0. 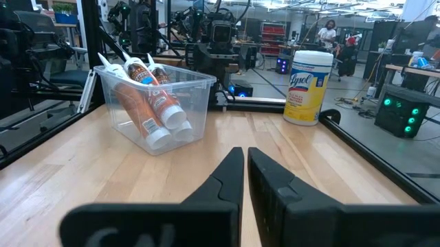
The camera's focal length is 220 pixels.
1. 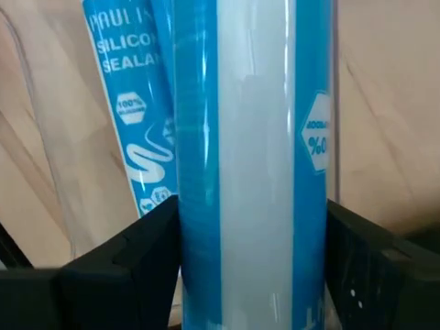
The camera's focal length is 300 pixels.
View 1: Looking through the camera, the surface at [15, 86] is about 1 ft away.
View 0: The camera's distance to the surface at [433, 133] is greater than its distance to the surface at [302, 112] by 6 ft.
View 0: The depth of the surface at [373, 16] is 13 ft.
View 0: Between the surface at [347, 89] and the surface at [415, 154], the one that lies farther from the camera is the surface at [347, 89].
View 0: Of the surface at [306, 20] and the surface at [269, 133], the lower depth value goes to the surface at [269, 133].
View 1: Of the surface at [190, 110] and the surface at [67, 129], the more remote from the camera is the surface at [67, 129].
